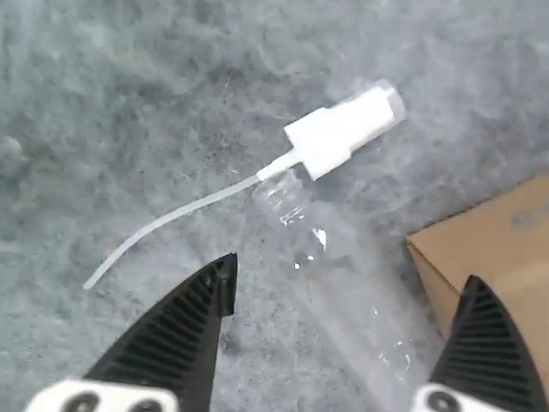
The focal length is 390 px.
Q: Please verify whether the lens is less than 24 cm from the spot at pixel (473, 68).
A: Yes.
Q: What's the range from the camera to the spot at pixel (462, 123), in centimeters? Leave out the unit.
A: 15.4
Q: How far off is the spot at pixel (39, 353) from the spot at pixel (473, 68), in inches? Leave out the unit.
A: 8.7
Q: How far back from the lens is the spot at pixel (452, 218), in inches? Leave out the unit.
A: 6.6
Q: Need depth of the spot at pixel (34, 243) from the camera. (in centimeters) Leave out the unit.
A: 15.9
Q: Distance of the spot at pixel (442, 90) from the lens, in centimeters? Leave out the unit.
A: 15.0
